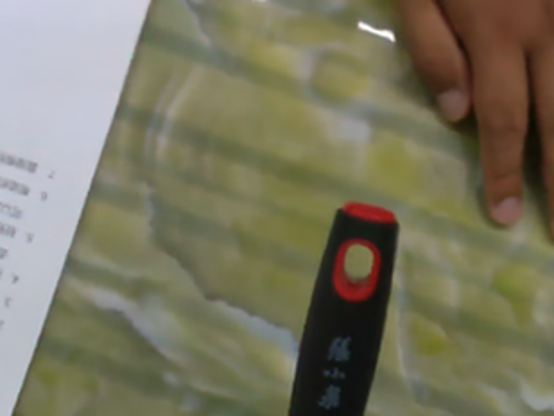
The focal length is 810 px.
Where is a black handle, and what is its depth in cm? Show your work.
Pixel: (341, 341)
Edges: (294, 377), (368, 391)
Size in pixels = sqrt((368 - 294)^2 + (391 - 377)^2) = 75 px
True size ≈ 2.4 cm
Depth = focal length * true size / size in pixels = 810 * 2.4 / 75 = 25.9 cm
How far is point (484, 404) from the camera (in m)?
0.390
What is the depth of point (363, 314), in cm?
24.8
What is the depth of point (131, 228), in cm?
39.5
